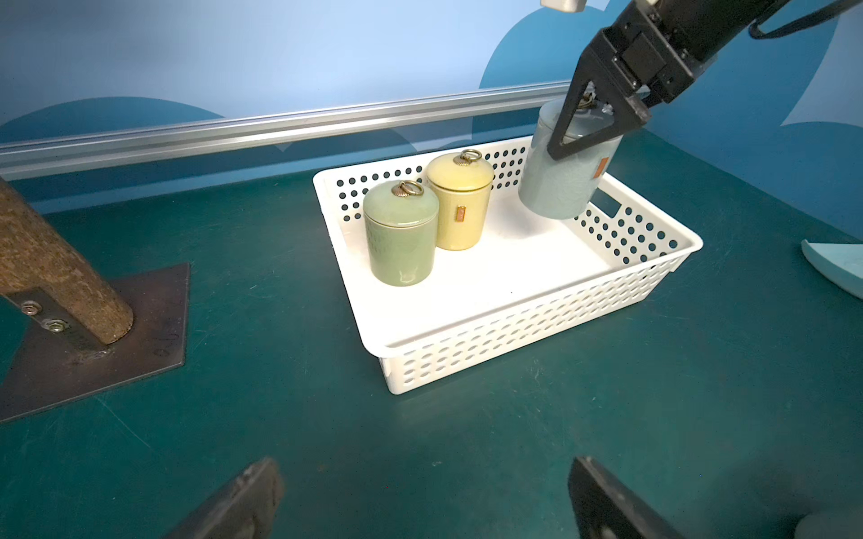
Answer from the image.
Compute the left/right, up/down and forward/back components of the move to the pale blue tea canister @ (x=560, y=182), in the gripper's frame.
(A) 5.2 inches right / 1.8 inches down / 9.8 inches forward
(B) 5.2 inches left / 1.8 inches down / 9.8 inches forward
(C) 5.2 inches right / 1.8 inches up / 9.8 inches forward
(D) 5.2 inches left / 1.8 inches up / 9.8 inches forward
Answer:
(C)
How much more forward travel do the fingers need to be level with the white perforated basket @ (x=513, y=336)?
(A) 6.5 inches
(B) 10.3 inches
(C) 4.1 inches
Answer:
(A)
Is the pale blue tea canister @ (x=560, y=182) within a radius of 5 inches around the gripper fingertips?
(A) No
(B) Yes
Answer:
(A)
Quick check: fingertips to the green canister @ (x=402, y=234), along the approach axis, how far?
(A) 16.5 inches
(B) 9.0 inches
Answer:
(B)
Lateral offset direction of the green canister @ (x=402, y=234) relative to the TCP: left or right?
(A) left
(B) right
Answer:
(A)
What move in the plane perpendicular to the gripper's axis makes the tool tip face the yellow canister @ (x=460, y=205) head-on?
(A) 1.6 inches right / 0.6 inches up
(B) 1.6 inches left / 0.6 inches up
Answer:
(A)
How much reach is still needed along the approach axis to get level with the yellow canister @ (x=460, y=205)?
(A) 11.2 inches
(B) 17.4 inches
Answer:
(A)
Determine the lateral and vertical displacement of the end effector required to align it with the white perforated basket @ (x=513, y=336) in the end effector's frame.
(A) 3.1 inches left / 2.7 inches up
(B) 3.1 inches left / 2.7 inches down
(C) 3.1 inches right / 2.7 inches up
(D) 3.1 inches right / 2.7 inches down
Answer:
(D)
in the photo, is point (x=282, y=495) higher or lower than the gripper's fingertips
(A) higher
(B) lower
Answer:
(B)
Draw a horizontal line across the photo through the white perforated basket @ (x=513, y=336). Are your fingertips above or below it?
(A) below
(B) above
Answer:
(A)
